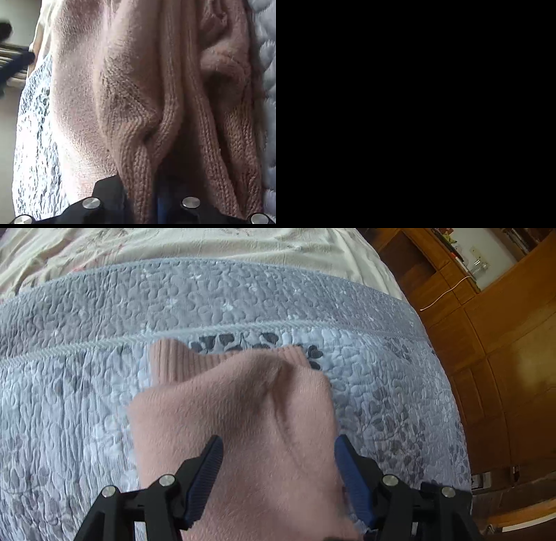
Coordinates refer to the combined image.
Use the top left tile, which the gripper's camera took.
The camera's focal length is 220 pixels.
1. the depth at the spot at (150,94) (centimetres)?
Estimated at 11.1cm.
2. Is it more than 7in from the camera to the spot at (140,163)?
no
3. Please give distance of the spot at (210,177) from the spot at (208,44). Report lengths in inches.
Around 2.9in.
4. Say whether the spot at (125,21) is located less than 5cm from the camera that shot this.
no
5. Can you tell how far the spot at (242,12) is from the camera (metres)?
That's 0.115m.
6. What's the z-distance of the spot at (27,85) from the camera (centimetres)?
Roughly 92.7cm from the viewpoint.
